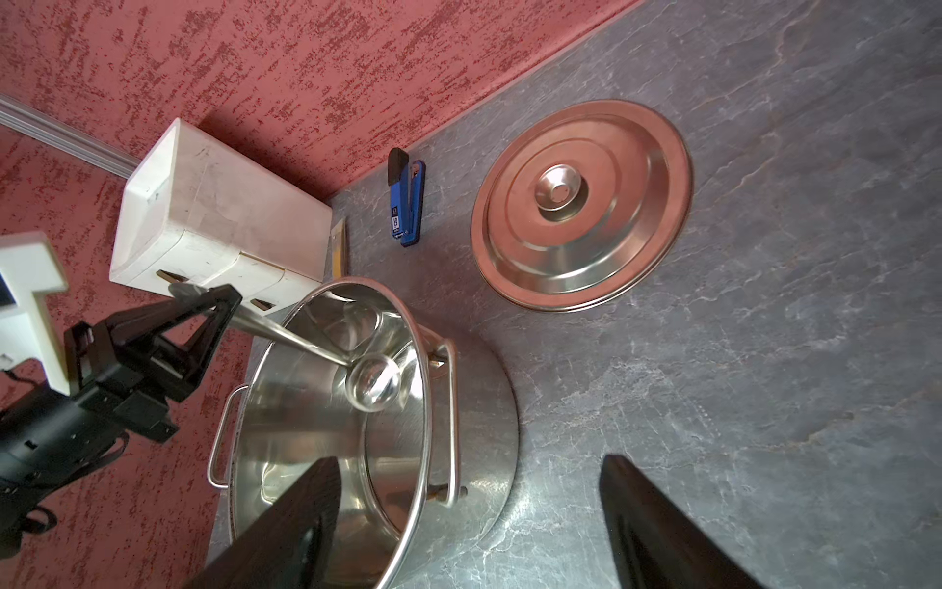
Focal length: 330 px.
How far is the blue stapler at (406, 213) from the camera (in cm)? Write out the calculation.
Physical size ≈ 15.0 cm
Endpoints: (406, 153), (406, 247)
Size in pixels = 247 - 153 = 94 px
Distance from the camera = focal length · physical size / size in pixels = 330 · 15.0 / 94 = 52.7 cm
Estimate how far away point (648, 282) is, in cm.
33.0
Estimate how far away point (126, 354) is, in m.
0.225
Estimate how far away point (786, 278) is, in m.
0.272
